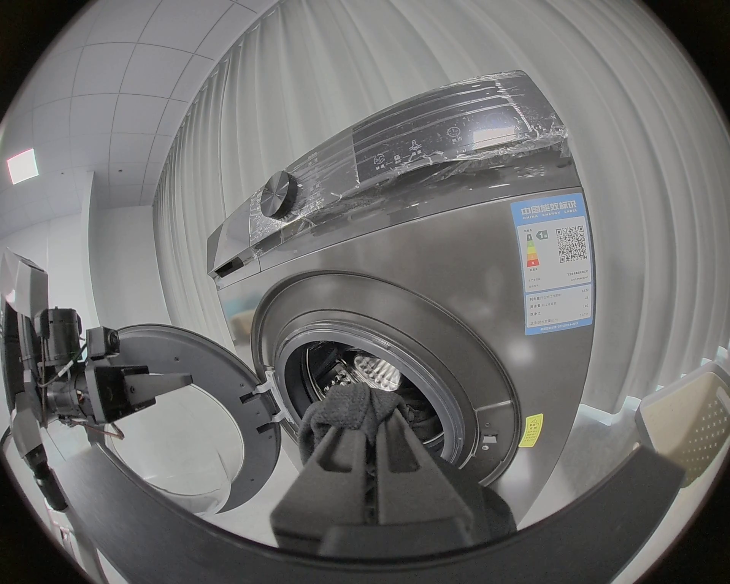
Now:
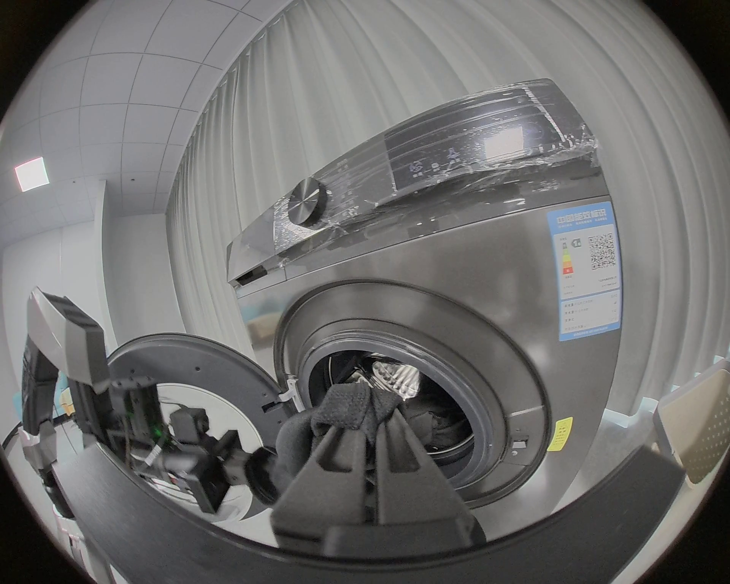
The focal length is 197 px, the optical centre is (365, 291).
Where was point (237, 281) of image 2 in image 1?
[216, 273]
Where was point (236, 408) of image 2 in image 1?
[215, 398]
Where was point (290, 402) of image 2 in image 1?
[268, 393]
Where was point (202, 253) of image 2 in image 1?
[188, 245]
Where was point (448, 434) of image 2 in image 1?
[425, 428]
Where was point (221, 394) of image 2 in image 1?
[200, 384]
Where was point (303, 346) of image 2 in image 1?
[278, 337]
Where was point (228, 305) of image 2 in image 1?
[213, 300]
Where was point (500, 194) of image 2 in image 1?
[461, 185]
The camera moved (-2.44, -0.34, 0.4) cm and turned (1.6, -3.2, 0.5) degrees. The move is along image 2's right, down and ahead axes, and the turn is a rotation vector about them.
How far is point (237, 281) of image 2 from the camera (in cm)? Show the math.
In image 1: (216, 273)
Lens distortion: too large to triangulate
Depth by eye ≈ 36.0 cm
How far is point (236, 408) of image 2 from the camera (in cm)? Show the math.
In image 1: (215, 398)
Lens distortion: too large to triangulate
Depth by eye ≈ 28.4 cm
